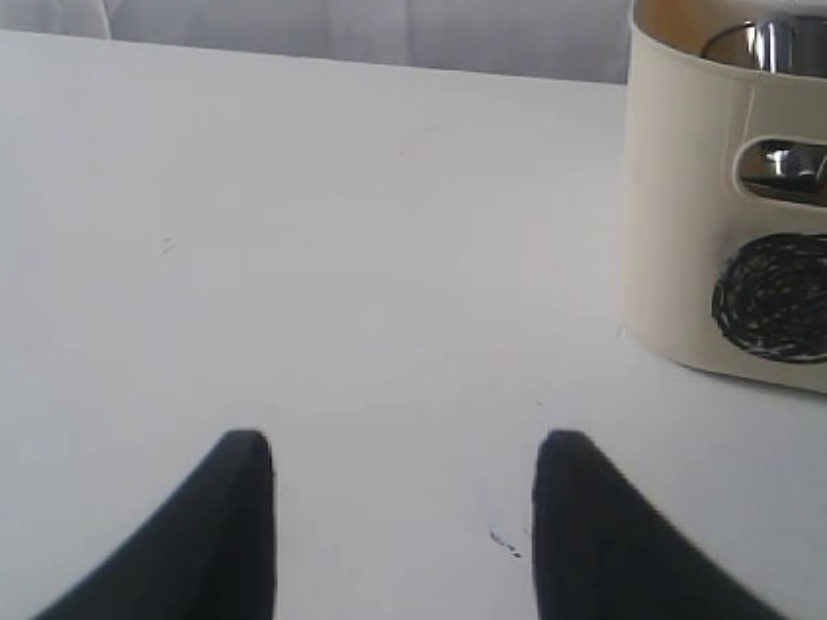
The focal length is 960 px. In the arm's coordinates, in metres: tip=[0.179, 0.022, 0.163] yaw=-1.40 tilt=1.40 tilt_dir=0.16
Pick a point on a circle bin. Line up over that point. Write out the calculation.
Circle bin: pixel (826, 169)
Where the gripper would land: below the picture
Offset right in the picture ~ 0.218 m
Offset up in the picture ~ 0.345 m
Picture right, in the arm's axes = (cos(yaw), sin(yaw)) = (cos(-1.40), sin(-1.40)) = (0.170, -0.985)
Picture up, in the arm's axes = (-sin(yaw), cos(yaw)) = (0.985, 0.170)
Move = offset right * picture right + offset up * picture up = 0.218 * (0.170, -0.985) + 0.345 * (0.985, 0.170) = (0.377, -0.156) m
New position = tip + move = (0.179, 0.022) + (0.377, -0.156) = (0.556, -0.134) m
Length of the move = sqrt(0.377**2 + (-0.156)**2) = 0.408 m
Lined up already (within 0.02 m)? 0.408 >= 0.02, so no
